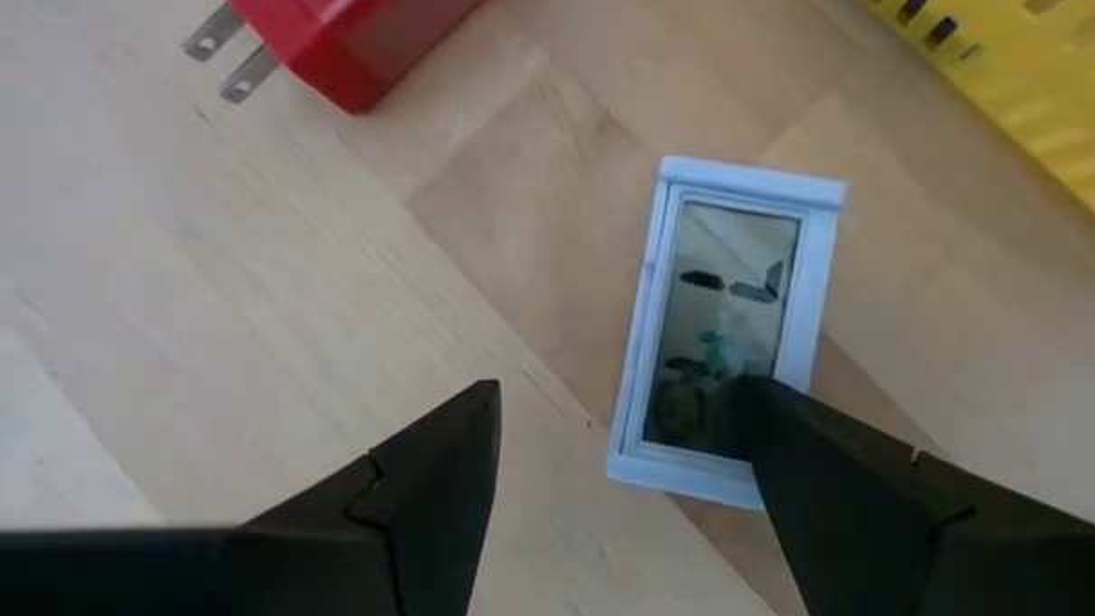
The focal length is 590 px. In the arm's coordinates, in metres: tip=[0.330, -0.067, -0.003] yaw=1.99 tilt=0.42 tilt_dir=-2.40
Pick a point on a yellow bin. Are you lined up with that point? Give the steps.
Yellow bin: at (1041, 47)
Going straight down, the gripper lands at: (632, 405)
Offset right in the image ≈ 0.062 m
Offset up in the image ≈ 0.056 m
Image right, in the arm's axes = (cos(yaw), sin(yaw)) = (cos(1.99), sin(1.99)) = (-0.407, 0.913)
Image up, in the arm's axes = (-sin(yaw), cos(yaw)) = (-0.913, -0.407)
Move = offset right × image right + offset up × image up = 0.062 × (-0.407, 0.913) + 0.056 × (-0.913, -0.407) = (-0.076, 0.034) m
Goal = tip + move = (0.330, -0.067) + (-0.076, 0.034) = (0.254, -0.033) m
Distance to move = √((-0.076)² + 0.034²) = 0.083 m
Lined up (within 0.02 m)? 0.083 ≥ 0.02, so no
